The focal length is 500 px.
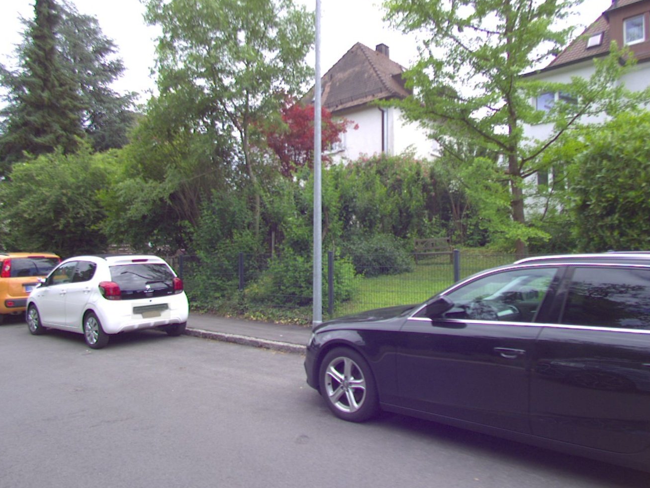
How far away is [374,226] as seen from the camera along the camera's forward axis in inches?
579

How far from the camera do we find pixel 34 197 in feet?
55.3

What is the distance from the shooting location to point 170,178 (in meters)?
14.0

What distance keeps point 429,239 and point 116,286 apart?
440 inches

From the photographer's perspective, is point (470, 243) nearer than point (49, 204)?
No

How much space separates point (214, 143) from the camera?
1160 cm

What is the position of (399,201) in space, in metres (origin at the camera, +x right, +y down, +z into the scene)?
(2.71, -1.49, 18.07)

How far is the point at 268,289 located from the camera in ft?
36.3

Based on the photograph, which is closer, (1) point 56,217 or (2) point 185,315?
(2) point 185,315

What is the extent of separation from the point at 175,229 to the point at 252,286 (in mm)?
5073

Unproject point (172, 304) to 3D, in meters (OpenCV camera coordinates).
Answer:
(-2.59, 0.99, 8.45)

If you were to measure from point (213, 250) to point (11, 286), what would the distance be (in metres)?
4.29

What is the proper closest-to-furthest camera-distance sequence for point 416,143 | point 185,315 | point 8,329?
point 185,315 → point 8,329 → point 416,143

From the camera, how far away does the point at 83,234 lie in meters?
18.6

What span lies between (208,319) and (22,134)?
20.0 meters

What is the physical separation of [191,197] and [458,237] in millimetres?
10228

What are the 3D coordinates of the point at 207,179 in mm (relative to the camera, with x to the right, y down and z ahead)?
(-3421, -1835, 14531)

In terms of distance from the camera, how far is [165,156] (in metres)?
13.5

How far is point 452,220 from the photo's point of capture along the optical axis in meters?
19.3

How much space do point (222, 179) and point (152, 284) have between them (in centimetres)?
691

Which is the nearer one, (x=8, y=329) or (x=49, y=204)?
(x=8, y=329)

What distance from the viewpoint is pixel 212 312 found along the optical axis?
1113 centimetres

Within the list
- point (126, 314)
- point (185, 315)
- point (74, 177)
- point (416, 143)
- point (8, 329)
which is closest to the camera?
point (126, 314)
